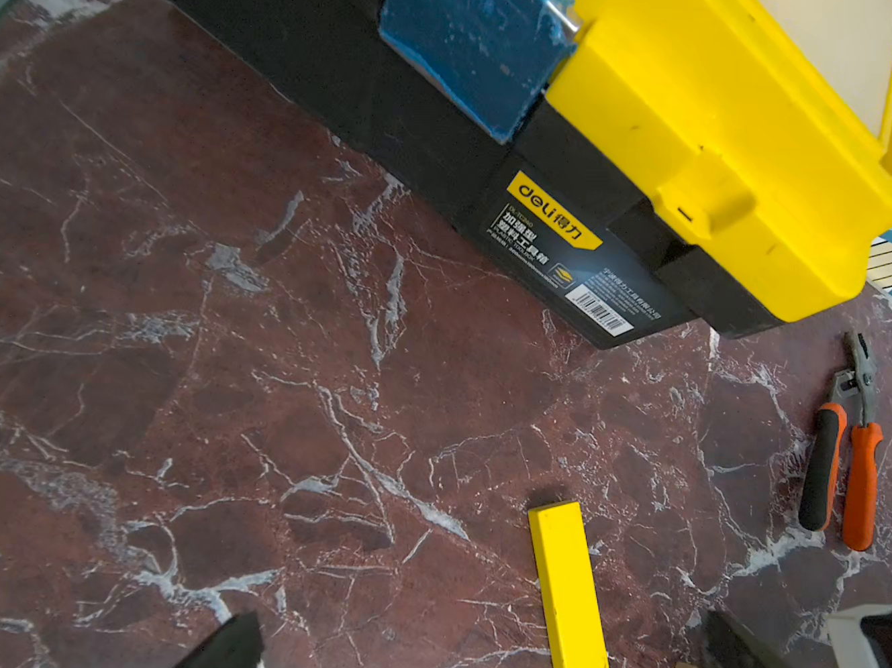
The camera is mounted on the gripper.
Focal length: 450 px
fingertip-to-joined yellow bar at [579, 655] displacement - 5.8 cm right, 16.0 cm down, 10.0 cm forward
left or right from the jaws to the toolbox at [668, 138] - Right
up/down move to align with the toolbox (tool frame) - 8.7 cm up
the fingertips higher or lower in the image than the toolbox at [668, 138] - Lower
